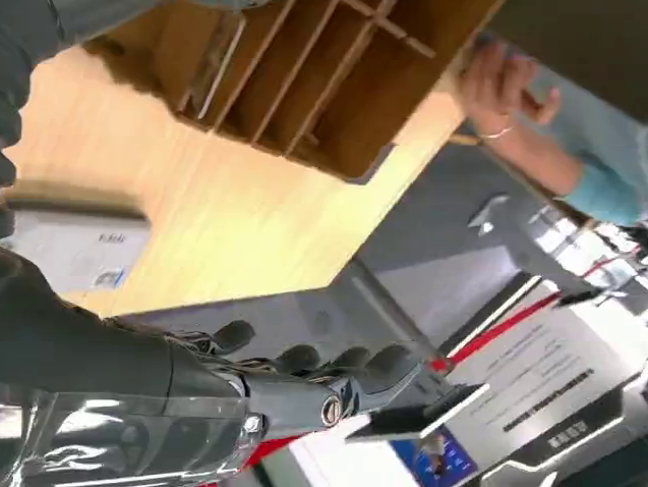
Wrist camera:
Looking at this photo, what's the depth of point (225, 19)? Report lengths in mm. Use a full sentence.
The z-distance from the camera to point (225, 19) is 227 millimeters.

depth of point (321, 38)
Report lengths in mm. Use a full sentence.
From the lens, point (321, 38) is about 274 millimeters away.

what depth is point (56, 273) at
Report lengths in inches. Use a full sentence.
Point (56, 273) is at a depth of 14.0 inches.

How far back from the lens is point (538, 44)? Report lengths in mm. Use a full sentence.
The camera sees point (538, 44) at a depth of 355 millimeters.

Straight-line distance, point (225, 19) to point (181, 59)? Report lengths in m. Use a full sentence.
The 3D distance between point (225, 19) and point (181, 59) comes to 0.045 meters.

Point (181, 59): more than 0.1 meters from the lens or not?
yes

